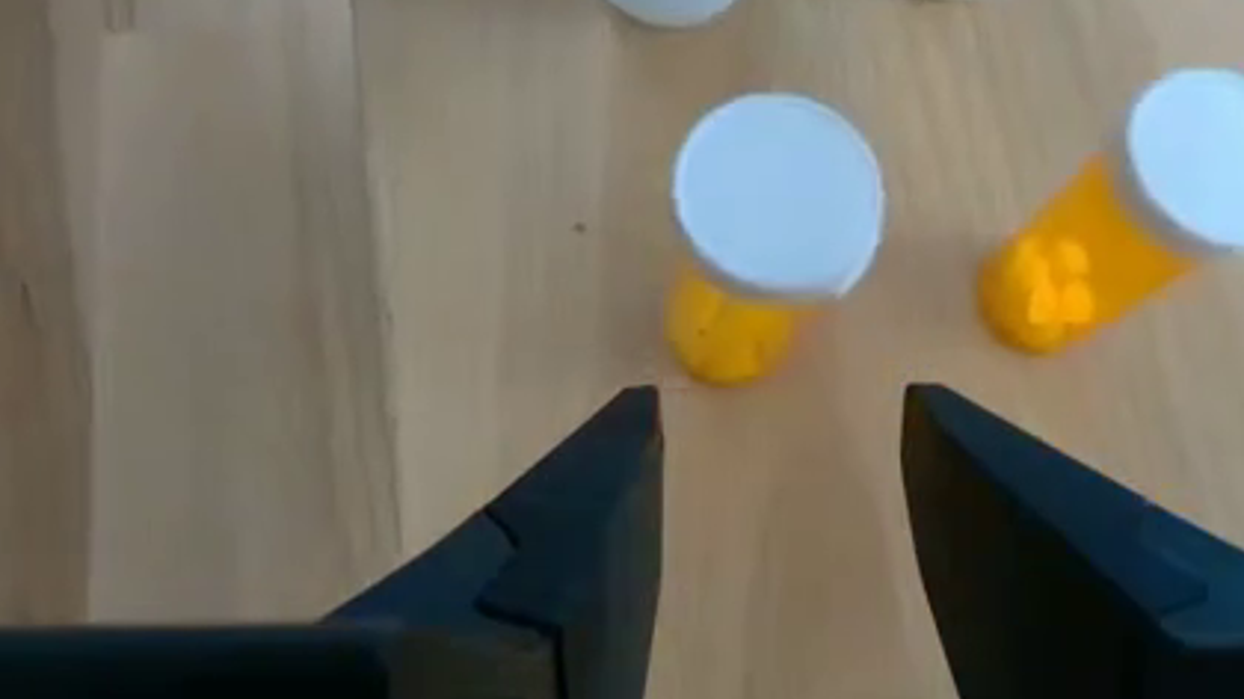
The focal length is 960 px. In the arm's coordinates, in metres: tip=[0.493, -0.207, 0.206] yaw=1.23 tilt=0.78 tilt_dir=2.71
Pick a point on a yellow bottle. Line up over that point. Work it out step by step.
Yellow bottle: at (1198, 194)
Spot straight below the gripper: (739, 502)
Error right in the picture: about 0.054 m
Error up in the picture: about 0.031 m
Picture right, in the arm's axes = (cos(yaw), sin(yaw)) = (cos(1.23), sin(1.23)) = (0.334, 0.942)
Picture up, in the arm's axes = (-sin(yaw), cos(yaw)) = (-0.942, 0.334)
Move = error right * picture right + error up * picture up = 0.054 * (0.334, 0.942) + 0.031 * (-0.942, 0.334) = (-0.011, 0.061) m
Target = tip + move = (0.493, -0.207) + (-0.011, 0.061) = (0.482, -0.146) m
Distance to move = sqrt((-0.011)^2 + 0.061^2) = 0.062 m
Already lined up (within 0.02 m)? 0.062 >= 0.02, so no
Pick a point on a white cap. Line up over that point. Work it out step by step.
White cap: at (777, 167)
Spot straight below the gripper: (739, 502)
Error right in the picture: about -0.002 m
Error up in the picture: about 0.032 m
Picture right, in the arm's axes = (cos(yaw), sin(yaw)) = (cos(1.23), sin(1.23)) = (0.334, 0.942)
Picture up, in the arm's axes = (-sin(yaw), cos(yaw)) = (-0.942, 0.334)
Move = error right * picture right + error up * picture up = -0.002 * (0.334, 0.942) + 0.032 * (-0.942, 0.334) = (-0.031, 0.009) m
Target = tip + move = (0.493, -0.207) + (-0.031, 0.009) = (0.462, -0.198) m
Distance to move = sqrt((-0.031)^2 + 0.009^2) = 0.032 m
Already lined up (within 0.02 m)? 0.032 >= 0.02, so no
